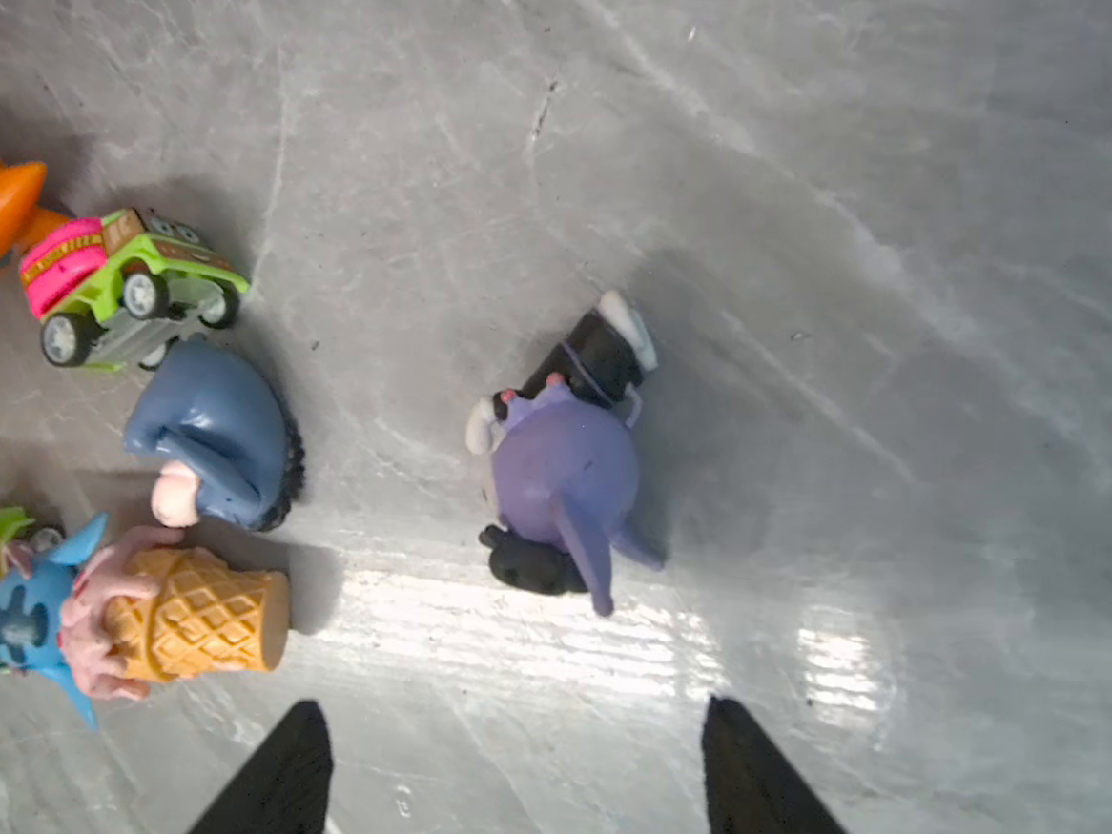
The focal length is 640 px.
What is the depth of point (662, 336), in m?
0.154
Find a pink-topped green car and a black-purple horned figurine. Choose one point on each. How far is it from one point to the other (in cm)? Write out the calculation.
Pink-topped green car: at (126, 275), depth ≈ 15.9 cm
Black-purple horned figurine: at (551, 430), depth ≈ 13.0 cm
Offset in the image plane ≈ 10.9 cm
Depth offset = 15.9 - 13.0 = 2.9 cm
Straight-line distance = sqrt(offset in the image plane^2 + depth offset^2) = sqrt(10.9^2 + 2.9^2) = 11.3 cm
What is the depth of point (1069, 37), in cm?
13.0
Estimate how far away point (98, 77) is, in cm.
18.7
